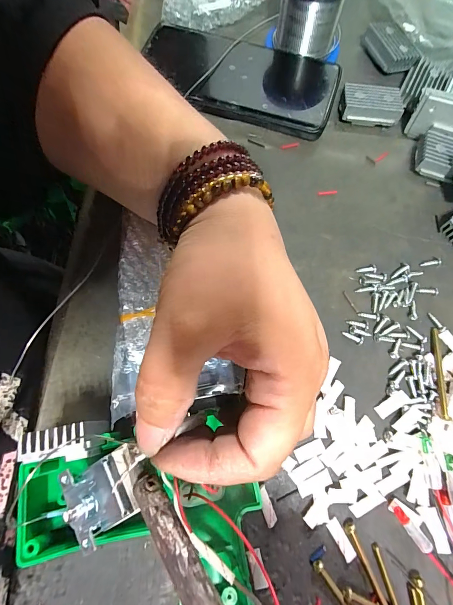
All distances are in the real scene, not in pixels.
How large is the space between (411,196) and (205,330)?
0.720 feet

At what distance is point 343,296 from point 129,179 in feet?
0.51

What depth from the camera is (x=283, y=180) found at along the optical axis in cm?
24.3

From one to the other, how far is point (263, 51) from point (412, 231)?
0.19 m

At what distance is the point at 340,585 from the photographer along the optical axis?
17.3 cm

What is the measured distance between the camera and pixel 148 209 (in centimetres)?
16.6

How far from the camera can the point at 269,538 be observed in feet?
0.59

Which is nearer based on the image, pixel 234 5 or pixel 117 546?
pixel 117 546

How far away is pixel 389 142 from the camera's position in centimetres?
25.1

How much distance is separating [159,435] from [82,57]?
0.18 m

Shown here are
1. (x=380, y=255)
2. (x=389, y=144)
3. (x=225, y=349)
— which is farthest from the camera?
(x=389, y=144)

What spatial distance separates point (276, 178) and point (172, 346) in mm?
182

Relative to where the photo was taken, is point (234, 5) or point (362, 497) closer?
point (362, 497)

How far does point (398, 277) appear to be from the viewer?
0.715 ft

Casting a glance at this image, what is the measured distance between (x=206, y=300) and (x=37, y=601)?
0.19 meters

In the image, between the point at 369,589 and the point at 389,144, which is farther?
the point at 389,144

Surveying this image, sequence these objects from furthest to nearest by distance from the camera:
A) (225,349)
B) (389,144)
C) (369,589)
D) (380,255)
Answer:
(389,144) → (380,255) → (369,589) → (225,349)

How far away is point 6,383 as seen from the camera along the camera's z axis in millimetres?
171

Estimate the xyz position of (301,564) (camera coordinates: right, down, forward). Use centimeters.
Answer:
(4.2, 14.2, 17.7)

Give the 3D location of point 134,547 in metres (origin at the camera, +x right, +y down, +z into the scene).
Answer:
(-0.050, 0.133, 0.177)

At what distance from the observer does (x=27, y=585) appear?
0.565 ft

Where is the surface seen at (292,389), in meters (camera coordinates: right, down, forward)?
(0.024, 0.030, 0.113)

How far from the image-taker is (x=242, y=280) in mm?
115
